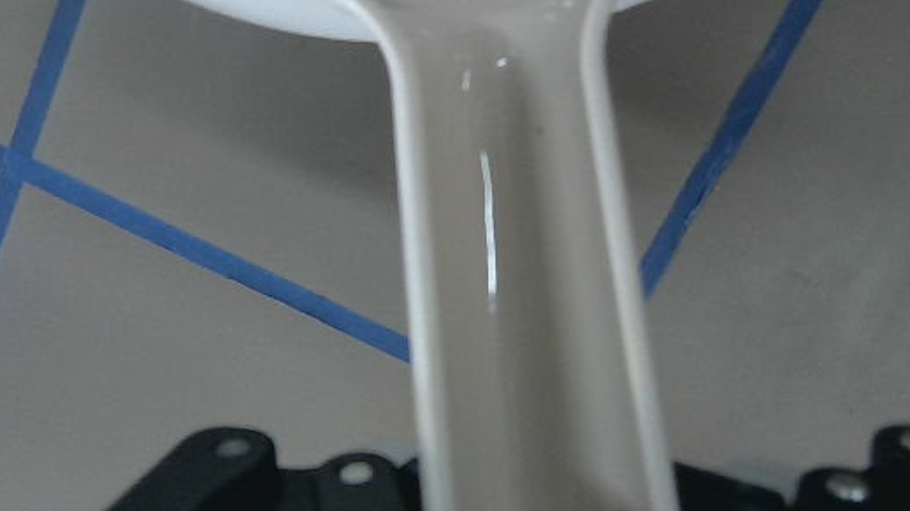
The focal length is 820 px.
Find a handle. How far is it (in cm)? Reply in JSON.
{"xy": [545, 455], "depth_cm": 12.6}
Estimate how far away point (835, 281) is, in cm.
31.8
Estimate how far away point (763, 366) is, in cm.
32.7
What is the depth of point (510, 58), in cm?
15.1
